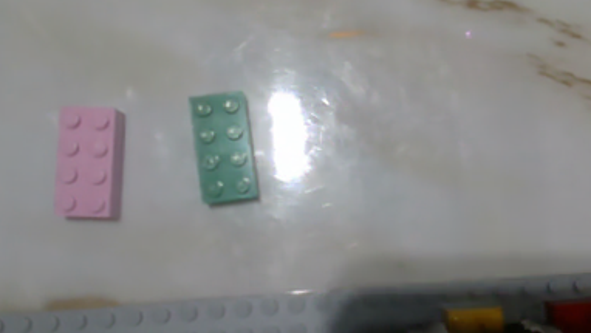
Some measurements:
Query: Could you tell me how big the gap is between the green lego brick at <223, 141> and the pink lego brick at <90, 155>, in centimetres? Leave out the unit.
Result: 2.0
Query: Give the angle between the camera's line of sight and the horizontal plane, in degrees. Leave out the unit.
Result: 85
